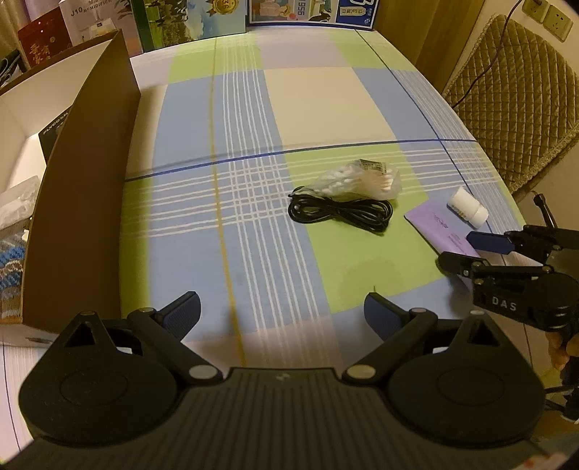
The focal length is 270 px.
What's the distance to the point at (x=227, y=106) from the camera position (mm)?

Roughly 308 mm from the viewpoint.

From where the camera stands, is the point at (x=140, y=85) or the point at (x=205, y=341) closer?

The point at (x=205, y=341), it seems.

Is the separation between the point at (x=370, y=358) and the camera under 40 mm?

No.

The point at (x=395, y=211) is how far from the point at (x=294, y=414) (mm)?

My estimate is 240 mm.

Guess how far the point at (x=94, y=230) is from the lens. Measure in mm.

175 mm from the camera.

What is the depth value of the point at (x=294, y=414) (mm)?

Somewhere near 47 mm.

